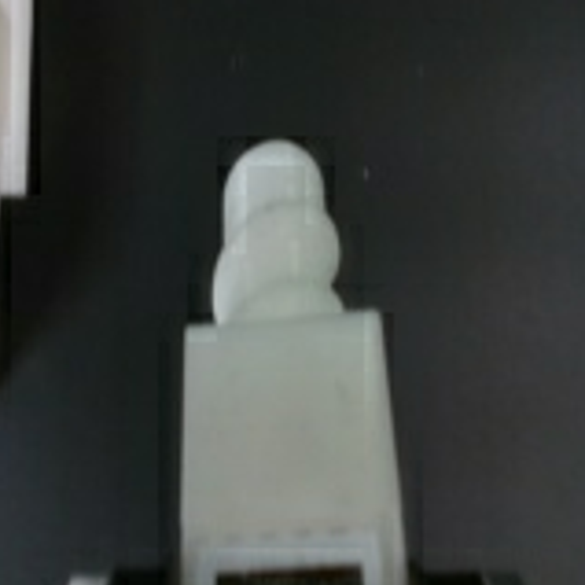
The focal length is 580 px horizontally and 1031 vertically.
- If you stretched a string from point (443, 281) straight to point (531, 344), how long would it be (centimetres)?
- About 2.6 cm, straight-line.
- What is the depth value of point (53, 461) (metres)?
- About 0.151 m from the camera.
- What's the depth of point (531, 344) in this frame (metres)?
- Somewhere near 0.165 m.
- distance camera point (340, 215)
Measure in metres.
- Approximately 0.163 m.
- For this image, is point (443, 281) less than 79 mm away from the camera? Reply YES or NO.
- NO
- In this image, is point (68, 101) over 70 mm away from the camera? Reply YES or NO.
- YES
